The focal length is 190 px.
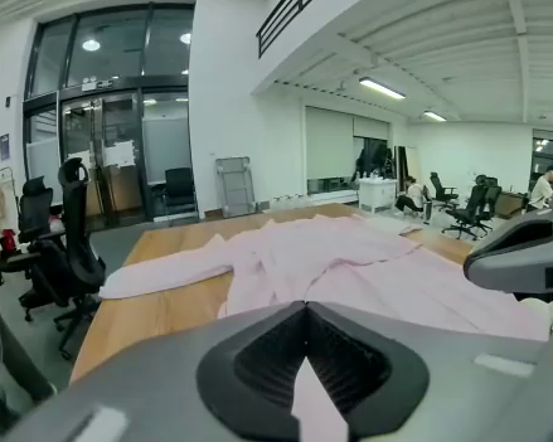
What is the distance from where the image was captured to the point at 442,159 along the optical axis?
440.2 centimetres

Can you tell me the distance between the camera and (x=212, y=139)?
327.8 cm

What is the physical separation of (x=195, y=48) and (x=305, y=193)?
12.318 ft

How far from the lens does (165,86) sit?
2.841 meters

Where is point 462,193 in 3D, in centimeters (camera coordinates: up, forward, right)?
(75.5, 397.9, 540.4)

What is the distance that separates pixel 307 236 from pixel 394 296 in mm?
350

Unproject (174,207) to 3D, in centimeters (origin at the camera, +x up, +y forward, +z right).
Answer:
(22.9, 321.8, -181.1)

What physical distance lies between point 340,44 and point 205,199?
325.6 centimetres

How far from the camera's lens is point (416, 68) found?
6.540 feet

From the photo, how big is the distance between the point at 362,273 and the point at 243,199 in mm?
3426

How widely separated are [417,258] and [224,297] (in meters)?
0.465

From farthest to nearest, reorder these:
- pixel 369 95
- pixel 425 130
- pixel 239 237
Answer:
pixel 425 130
pixel 369 95
pixel 239 237

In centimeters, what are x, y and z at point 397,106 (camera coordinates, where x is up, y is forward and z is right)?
(320.3, 410.4, 329.8)

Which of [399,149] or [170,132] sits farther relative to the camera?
[399,149]

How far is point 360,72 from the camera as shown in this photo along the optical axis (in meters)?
2.540

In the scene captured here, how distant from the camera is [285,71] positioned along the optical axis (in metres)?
2.351

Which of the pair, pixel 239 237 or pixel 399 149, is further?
pixel 399 149

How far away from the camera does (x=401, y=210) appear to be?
3.875m

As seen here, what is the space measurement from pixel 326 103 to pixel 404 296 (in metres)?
4.804

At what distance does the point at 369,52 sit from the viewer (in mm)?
1841

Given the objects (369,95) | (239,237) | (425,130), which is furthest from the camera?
(425,130)

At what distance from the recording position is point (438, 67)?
5.682 feet

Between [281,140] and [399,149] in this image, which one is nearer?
[281,140]
